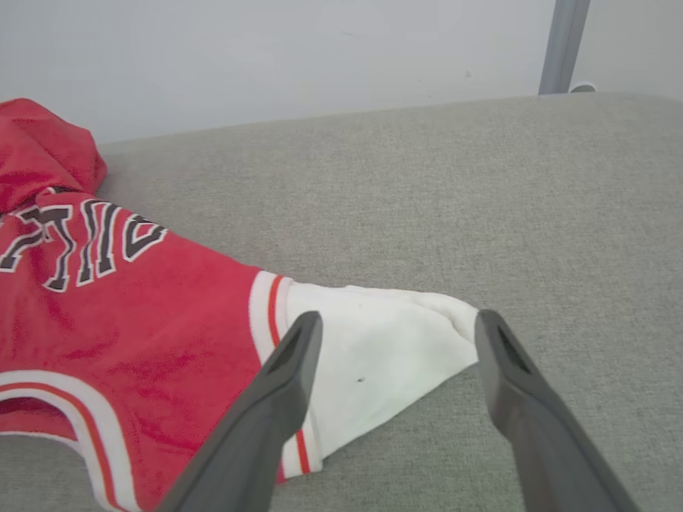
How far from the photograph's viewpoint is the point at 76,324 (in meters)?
0.220

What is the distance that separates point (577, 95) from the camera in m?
0.362

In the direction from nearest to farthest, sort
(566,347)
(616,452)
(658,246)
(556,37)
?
(616,452)
(566,347)
(658,246)
(556,37)

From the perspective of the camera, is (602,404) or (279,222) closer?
(602,404)

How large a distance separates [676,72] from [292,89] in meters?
0.592

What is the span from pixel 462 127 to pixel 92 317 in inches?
12.12

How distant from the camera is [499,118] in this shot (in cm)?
34.1

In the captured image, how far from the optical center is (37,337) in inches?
8.44

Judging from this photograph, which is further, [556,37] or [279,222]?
[556,37]

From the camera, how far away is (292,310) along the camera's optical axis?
0.187 m

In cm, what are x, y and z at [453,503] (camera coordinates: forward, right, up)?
(14.9, 4.8, -10.7)

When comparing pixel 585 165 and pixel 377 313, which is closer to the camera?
pixel 377 313

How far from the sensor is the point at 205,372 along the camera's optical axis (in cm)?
19.0

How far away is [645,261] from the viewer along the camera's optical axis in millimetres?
206

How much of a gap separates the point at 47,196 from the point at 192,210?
0.283ft

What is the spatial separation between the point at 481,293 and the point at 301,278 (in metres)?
0.109

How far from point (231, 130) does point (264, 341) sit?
0.285 m

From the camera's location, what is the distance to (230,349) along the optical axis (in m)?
0.189

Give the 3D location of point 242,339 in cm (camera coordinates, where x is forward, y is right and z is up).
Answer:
(18.8, -4.8, -4.1)

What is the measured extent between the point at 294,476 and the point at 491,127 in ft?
1.015

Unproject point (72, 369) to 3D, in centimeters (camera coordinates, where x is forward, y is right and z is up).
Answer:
(20.2, -13.6, -5.8)

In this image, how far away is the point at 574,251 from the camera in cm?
21.9

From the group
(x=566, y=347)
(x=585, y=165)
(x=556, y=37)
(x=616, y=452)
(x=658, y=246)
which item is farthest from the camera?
(x=556, y=37)
